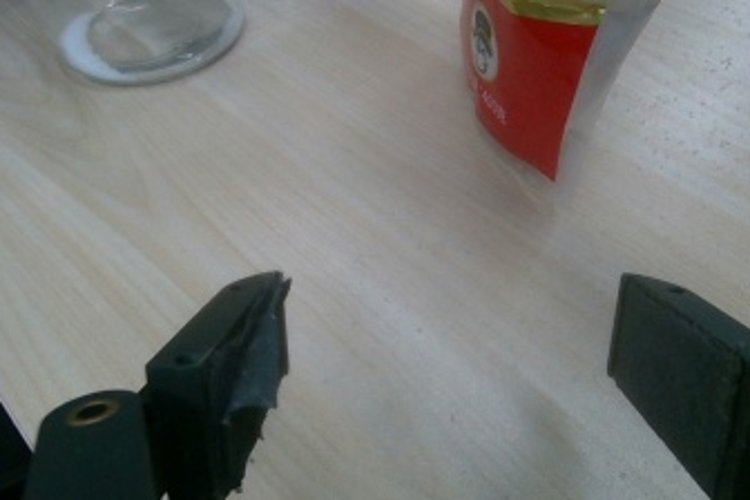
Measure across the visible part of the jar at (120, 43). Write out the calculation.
True span ~ 7.6 cm
Endpoints: (59, 43), (233, 43)
Span in the image = 233 - 59 = 174 px
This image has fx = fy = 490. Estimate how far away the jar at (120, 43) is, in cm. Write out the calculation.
Distance = focal length * true span / span in the image = 490 * 7.6 / 174 = 21.4 cm
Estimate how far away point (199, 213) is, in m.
0.160
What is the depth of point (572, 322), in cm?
14.3
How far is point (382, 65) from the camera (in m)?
0.201
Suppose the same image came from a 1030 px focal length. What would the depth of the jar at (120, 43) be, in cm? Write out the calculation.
Distance = focal length * true span / span in the image = 1030 * 7.6 / 174 = 45.0 cm
